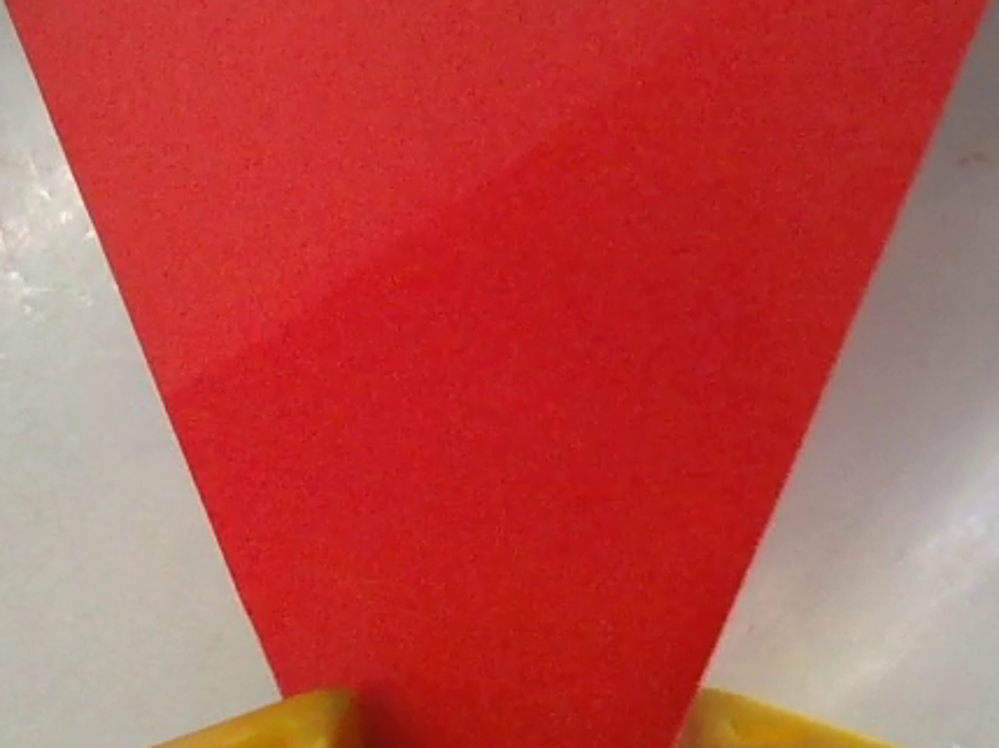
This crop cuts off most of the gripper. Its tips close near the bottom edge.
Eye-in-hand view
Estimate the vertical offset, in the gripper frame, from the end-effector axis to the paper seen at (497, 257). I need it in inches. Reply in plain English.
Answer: The up/down offset of the paper seen at (497, 257) from the tool axis, in the tool frame, is 1.7 inches up.
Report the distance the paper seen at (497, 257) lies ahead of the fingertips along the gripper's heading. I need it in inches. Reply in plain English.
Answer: Along the tool axis, the paper seen at (497, 257) sits beyond the tool tip by 0.9 inches.
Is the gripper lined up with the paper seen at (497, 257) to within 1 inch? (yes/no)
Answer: no
